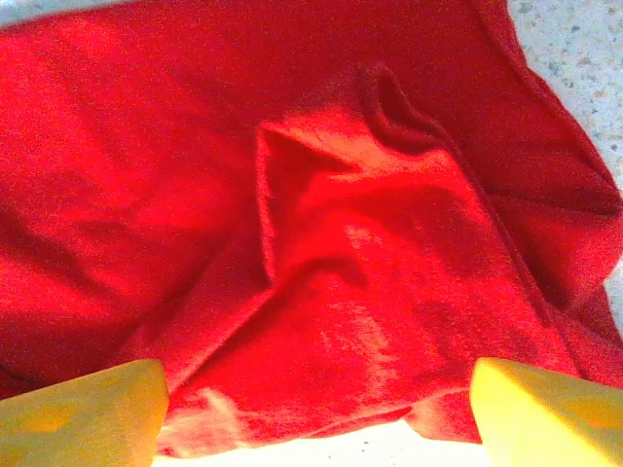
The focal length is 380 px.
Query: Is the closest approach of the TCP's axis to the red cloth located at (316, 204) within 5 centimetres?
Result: Yep.
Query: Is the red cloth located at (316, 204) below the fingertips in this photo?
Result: Nope.
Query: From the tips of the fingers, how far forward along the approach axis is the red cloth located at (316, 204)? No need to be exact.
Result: 2 inches.
